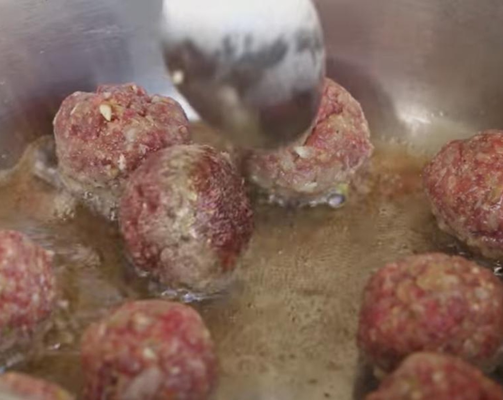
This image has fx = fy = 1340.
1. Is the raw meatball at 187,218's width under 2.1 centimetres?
no
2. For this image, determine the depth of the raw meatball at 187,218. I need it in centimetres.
35.1
